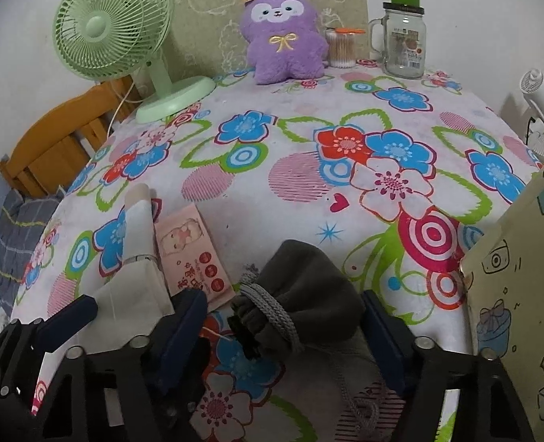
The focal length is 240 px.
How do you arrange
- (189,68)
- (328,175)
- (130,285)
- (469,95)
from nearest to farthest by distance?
(130,285) → (328,175) → (469,95) → (189,68)

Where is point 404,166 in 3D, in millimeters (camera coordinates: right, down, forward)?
(115, -48, 186)

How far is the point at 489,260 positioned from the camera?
81 mm

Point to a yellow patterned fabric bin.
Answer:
[538, 295]

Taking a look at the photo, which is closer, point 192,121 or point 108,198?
point 108,198

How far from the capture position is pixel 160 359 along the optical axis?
6.5 cm

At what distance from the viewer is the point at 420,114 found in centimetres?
23.9

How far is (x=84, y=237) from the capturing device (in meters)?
0.213

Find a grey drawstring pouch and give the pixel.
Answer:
(304, 295)

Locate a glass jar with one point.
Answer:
[403, 37]

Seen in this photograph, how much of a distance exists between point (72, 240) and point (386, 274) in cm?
31.5

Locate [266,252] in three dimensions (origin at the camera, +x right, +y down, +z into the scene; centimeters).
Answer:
(-0.3, 2.0, 15.9)

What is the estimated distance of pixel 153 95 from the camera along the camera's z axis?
1.415 feet

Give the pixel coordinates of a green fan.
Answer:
(113, 29)

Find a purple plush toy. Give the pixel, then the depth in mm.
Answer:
(284,33), 308 mm

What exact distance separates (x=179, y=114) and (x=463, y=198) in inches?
15.90

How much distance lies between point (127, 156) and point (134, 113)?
9.11 inches

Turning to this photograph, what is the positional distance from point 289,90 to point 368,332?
0.346m

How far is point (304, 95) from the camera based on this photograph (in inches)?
12.21

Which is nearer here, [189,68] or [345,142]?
[345,142]

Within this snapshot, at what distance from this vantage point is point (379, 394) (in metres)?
0.090

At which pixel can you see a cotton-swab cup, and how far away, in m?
(341, 49), 0.354 m

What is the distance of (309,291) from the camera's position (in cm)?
10.2
